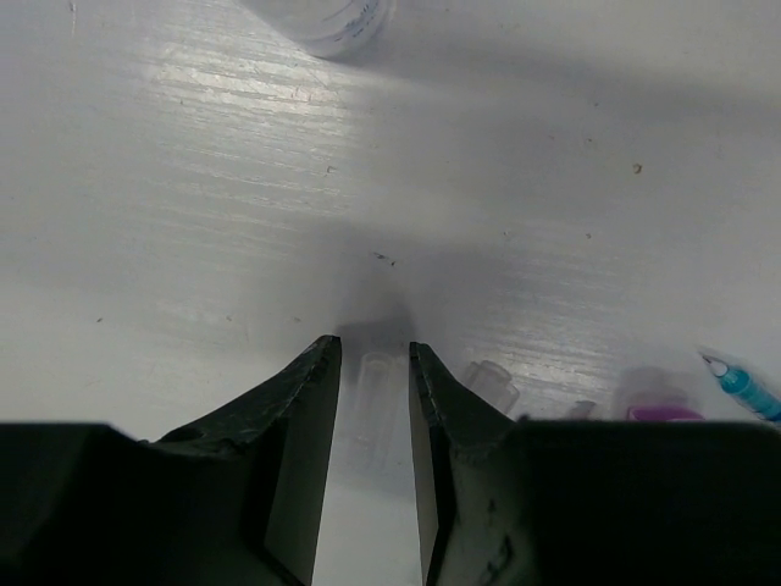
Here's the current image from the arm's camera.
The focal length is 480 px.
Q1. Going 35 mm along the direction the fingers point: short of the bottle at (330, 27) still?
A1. yes

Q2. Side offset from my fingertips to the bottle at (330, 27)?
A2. left: 0.4 in

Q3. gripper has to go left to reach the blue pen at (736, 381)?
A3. no

